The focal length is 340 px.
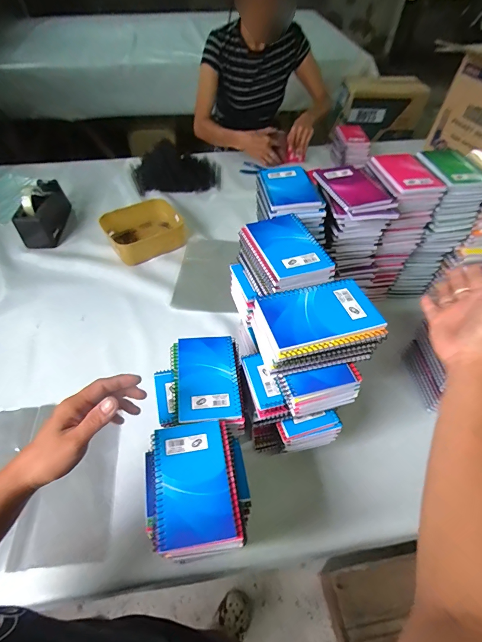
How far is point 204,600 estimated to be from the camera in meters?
1.018

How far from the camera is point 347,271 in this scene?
66.2 centimetres

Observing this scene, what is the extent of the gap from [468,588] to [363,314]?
25.5cm

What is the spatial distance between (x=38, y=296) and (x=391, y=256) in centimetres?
76.1

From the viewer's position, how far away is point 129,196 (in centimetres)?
107.8

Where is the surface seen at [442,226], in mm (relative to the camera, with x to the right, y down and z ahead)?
(381, -178, 663)

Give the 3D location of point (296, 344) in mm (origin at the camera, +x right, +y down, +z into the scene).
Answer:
(61, 27, 371)

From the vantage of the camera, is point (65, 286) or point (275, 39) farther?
point (275, 39)

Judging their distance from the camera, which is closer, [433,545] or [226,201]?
[433,545]

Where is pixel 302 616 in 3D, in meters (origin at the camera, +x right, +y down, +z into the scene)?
(0.192, 0.930, 1.029)

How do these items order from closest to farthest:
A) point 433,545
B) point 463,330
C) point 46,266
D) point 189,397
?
point 433,545
point 463,330
point 189,397
point 46,266

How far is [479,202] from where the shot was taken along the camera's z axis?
2.107ft

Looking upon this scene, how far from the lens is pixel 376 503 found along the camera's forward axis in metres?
0.497

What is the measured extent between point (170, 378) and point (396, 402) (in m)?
0.392

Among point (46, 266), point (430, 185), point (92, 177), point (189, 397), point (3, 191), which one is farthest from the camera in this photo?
point (92, 177)

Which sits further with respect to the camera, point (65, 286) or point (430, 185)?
point (65, 286)

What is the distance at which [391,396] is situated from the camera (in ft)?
1.998

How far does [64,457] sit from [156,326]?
0.456 meters

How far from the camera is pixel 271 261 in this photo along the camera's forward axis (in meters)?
0.455

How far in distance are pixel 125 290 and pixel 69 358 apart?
0.199 m

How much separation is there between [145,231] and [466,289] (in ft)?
2.596

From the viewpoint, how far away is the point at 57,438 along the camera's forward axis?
31.6 centimetres

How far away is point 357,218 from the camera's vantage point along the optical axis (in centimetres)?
57.4
